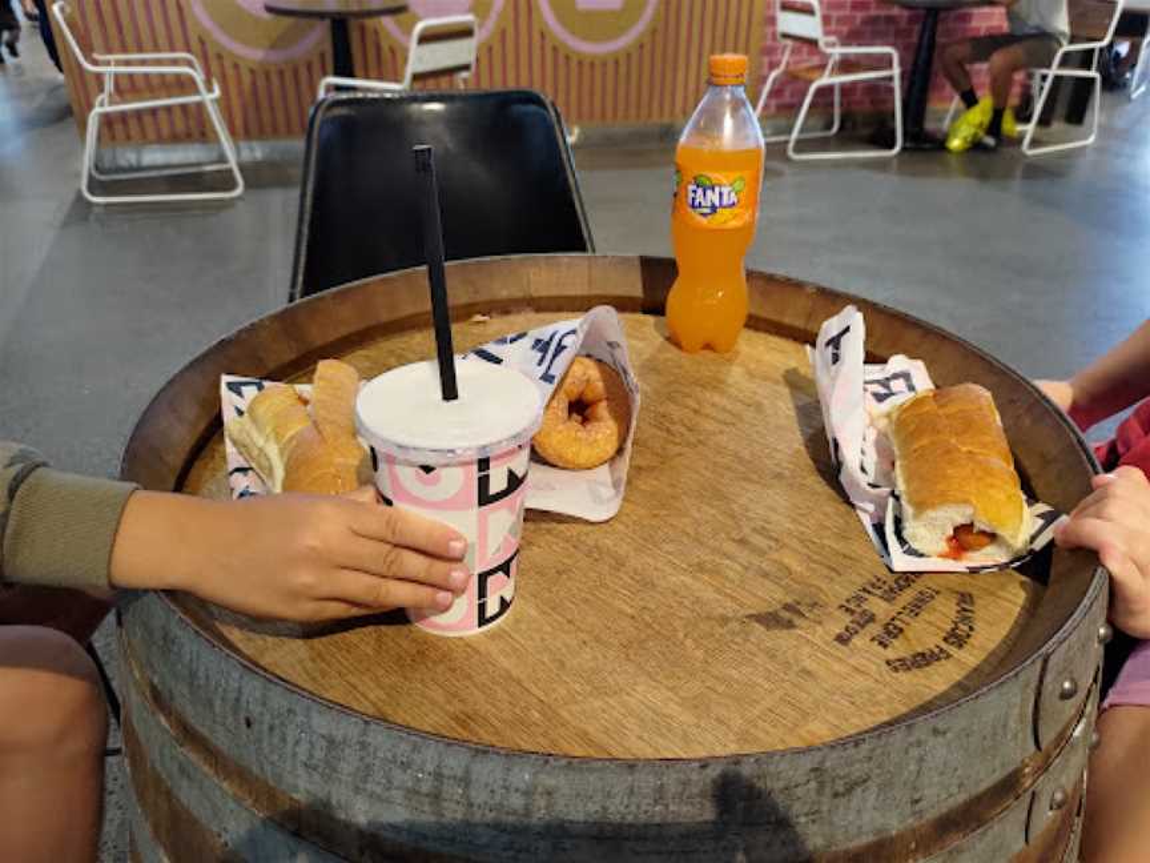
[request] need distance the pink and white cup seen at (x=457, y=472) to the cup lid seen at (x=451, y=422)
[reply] Between the pink and white cup seen at (x=457, y=472) and the cup lid seen at (x=451, y=422), the distance is 26 mm.
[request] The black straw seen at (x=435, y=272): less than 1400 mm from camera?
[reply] Yes.
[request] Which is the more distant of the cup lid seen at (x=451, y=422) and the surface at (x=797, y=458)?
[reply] Of the two, the cup lid seen at (x=451, y=422) and the surface at (x=797, y=458), the farther is the surface at (x=797, y=458).
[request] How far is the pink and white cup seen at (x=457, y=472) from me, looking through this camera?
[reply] The z-distance from the camera to the pink and white cup seen at (x=457, y=472) is 639 mm.
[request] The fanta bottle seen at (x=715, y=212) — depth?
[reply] From where the picture was taken, the fanta bottle seen at (x=715, y=212) is about 947 mm away.
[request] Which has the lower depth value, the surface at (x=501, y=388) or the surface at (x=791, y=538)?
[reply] In the comparison between the surface at (x=501, y=388) and the surface at (x=791, y=538), the closer to the camera is the surface at (x=501, y=388).
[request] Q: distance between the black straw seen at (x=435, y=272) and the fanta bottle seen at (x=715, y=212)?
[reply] Between the black straw seen at (x=435, y=272) and the fanta bottle seen at (x=715, y=212), the distance is 327 mm.
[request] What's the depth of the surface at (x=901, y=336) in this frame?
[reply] The range from the camera to the surface at (x=901, y=336) is 986 mm.
